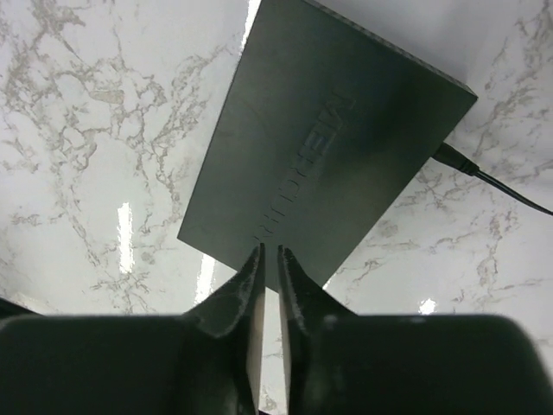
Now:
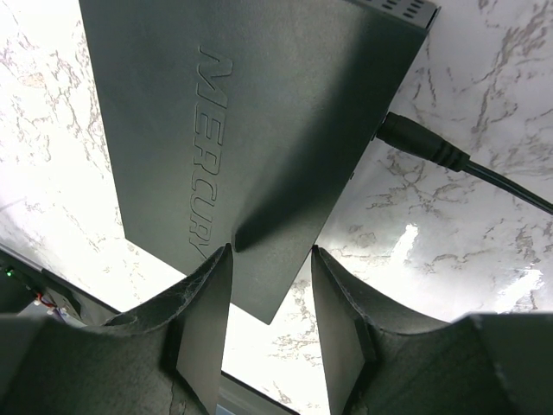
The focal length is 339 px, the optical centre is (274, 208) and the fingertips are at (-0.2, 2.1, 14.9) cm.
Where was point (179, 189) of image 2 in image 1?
[265, 188]
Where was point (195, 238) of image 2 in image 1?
[261, 231]
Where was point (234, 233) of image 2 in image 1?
[300, 227]
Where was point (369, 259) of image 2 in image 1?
[389, 247]
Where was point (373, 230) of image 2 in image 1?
[397, 223]
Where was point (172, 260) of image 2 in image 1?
[223, 257]
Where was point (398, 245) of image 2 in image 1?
[414, 233]
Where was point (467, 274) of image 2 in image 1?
[456, 252]
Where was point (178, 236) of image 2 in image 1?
[243, 231]
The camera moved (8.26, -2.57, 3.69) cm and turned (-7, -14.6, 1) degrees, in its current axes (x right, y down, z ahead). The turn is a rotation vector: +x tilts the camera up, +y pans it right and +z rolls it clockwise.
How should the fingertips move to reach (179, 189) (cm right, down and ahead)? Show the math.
In image 1: (265, 188)
Lens distortion: small
With the camera's turn undone = (265, 188) rotated by (7, 14.6, -1) degrees = (353, 144)
Parallax in x = 353 - 179 = 174 px
Pixels from centre = 353 - 274 = 79 px
Depth = (focal length × move right - pixels from centre × move ahead) / parallax = (339 × 8.26 - 79 × 3.69) / 174 = (2800.14 - 291.51) / 174 = 2508.63 / 174 = 14.4 cm
Right of the camera = (x - centre x) × depth / focal length = (179 - 274) × 14.4 / 339 = -4.0 cm
Down from the camera = (y - centre y) × depth / focal length = (189 - 208) × 14.4 / 339 = -0.8 cm
From the fingertips = (right, down, depth) - fingertips = (-4.0, -0.8, 14.4) - (-0.2, 2.1, 14.9) = (-3.8, -2.9, -0.5) cm
Between the fingers? no
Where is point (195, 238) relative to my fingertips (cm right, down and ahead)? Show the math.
In image 1: (261, 231)
Lens distortion: small
With the camera's turn undone = (261, 231) rotated by (7, 14.6, -1) degrees = (349, 189)
Parallax in x = 349 - 195 = 154 px
Pixels from centre = 349 - 274 = 75 px
Depth = (focal length × move right - pixels from centre × move ahead) / parallax = (339 × 8.26 - 75 × 3.69) / 154 = (2800.14 - 276.75) / 154 = 2523.39 / 154 = 16.4 cm
Right of the camera = (x - centre x) × depth / focal length = (195 - 274) × 16.4 / 339 = -3.8 cm
Down from the camera = (y - centre y) × depth / focal length = (238 - 208) × 16.4 / 339 = 1.5 cm
From the fingertips = (right, down, depth) - fingertips = (-3.8, 1.5, 16.4) - (-0.2, 2.1, 14.9) = (-3.6, -0.6, 1.5) cm
Between the fingers? maybe
